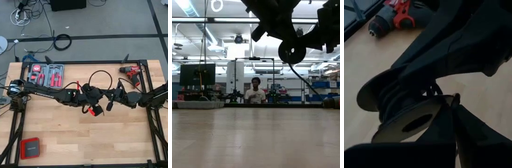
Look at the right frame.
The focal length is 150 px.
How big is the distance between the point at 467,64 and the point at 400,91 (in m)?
0.054

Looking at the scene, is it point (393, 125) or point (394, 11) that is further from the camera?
point (394, 11)

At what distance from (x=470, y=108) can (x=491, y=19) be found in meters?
0.219

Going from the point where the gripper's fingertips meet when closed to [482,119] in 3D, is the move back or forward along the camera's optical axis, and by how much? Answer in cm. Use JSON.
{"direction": "forward", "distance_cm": 16.7}

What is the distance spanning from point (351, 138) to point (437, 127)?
263 mm

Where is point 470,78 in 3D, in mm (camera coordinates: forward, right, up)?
(328, 95, 12)

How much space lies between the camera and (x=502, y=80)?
0.319 m

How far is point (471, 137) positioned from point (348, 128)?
0.940 feet

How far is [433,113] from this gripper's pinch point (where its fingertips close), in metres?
0.018

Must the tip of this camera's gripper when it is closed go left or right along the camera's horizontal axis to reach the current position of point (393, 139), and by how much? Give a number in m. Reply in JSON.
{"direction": "left", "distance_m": 0.046}

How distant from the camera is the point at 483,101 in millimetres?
296

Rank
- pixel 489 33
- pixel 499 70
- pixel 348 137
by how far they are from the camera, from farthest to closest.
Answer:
1. pixel 499 70
2. pixel 348 137
3. pixel 489 33

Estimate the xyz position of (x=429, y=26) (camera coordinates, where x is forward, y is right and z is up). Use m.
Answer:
(0.116, 0.002, 0.044)

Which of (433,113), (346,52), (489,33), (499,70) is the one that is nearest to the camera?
(489,33)

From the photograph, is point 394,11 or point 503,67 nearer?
point 503,67

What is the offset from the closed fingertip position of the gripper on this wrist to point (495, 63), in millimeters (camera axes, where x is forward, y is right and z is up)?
(9, 35, 37)

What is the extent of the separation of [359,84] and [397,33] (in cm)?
17.7

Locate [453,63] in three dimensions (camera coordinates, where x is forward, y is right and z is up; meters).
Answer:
(0.105, 0.018, 0.015)

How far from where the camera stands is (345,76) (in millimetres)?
359

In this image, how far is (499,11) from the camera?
94 millimetres

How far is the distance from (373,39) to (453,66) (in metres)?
0.372

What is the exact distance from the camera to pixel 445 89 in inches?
12.50

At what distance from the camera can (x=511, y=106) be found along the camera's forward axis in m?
0.284

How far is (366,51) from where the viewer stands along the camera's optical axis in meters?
0.400

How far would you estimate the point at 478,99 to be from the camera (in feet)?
0.982

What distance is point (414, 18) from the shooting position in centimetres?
40.4

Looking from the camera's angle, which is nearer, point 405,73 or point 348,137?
point 405,73
